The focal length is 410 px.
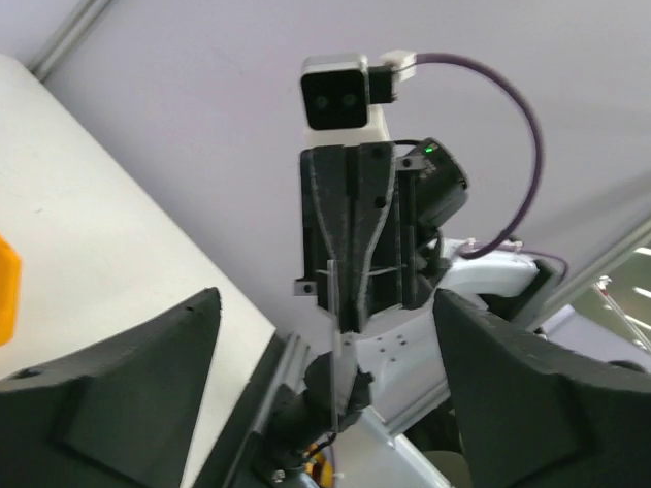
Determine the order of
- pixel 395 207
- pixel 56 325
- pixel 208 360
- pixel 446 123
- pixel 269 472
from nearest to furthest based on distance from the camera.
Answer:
pixel 208 360 → pixel 395 207 → pixel 56 325 → pixel 269 472 → pixel 446 123

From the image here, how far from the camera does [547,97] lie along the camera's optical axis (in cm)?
72.8

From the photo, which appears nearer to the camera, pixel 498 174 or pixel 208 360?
pixel 208 360

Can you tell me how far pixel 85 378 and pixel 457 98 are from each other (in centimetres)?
78.0

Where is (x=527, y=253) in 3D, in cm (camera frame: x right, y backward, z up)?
(39.1, -77.5, -1.8)

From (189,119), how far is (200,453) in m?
0.61

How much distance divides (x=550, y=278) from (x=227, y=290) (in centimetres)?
52.9

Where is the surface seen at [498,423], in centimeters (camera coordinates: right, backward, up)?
(4.0, -9.3, -4.2)

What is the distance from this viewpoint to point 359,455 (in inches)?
26.98

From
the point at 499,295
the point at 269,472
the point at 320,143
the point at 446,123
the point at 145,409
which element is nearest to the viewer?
the point at 145,409

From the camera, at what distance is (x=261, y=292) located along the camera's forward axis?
2.759ft

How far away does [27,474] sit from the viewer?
6.0cm

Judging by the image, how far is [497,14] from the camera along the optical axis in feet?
2.34

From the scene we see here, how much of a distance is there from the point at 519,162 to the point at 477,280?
15.33 inches

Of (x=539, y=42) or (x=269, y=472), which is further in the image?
(x=539, y=42)

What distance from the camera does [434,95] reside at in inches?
29.10

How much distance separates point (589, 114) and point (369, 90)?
0.66 metres

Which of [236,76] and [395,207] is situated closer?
[395,207]

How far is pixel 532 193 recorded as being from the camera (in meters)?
0.74

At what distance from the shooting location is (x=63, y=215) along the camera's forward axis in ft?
1.74

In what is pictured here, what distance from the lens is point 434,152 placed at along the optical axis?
32.1 centimetres

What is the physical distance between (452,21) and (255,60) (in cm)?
36.8

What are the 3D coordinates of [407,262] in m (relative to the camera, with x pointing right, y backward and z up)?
(0.050, -0.250, -0.011)
